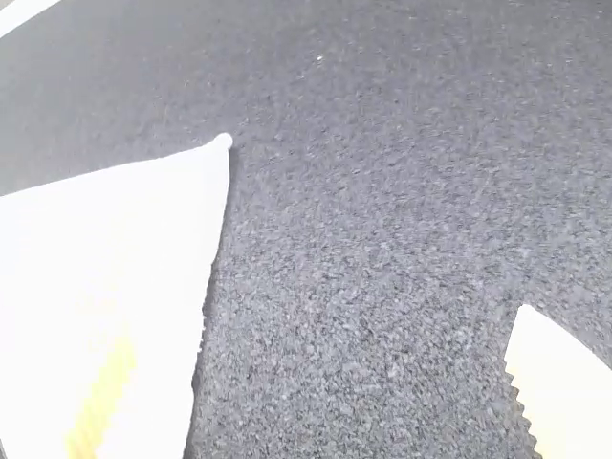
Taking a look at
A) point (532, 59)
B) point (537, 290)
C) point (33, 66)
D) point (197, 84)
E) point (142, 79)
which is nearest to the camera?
point (537, 290)

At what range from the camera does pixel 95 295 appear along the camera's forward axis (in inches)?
11.59

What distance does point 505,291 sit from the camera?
22.0 centimetres

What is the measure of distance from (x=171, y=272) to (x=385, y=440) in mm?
151

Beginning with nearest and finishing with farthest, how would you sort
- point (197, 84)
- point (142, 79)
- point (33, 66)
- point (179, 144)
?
point (179, 144), point (197, 84), point (142, 79), point (33, 66)

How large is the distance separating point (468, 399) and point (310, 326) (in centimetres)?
8.1

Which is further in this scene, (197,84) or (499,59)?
(197,84)

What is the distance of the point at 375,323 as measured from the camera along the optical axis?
0.762ft

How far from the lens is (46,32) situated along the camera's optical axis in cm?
58.2

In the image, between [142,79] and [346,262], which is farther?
[142,79]

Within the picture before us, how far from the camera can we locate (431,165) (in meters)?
0.269

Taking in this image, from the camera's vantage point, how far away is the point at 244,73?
1.186 ft

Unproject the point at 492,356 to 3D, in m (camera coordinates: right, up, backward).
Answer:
(0.076, -0.049, -0.207)

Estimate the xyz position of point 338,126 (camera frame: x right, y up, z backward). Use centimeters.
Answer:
(1.5, 6.6, -30.4)

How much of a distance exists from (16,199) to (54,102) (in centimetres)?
12.1

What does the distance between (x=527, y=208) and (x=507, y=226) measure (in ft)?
0.048

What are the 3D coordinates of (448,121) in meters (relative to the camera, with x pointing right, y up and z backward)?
(0.076, 0.066, -0.281)

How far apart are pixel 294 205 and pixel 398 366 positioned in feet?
0.353

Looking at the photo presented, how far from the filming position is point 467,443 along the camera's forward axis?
19.0 centimetres

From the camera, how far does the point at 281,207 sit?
28.5cm

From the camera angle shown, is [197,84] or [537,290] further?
[197,84]

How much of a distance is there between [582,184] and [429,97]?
0.107 metres

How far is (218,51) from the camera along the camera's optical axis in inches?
15.32
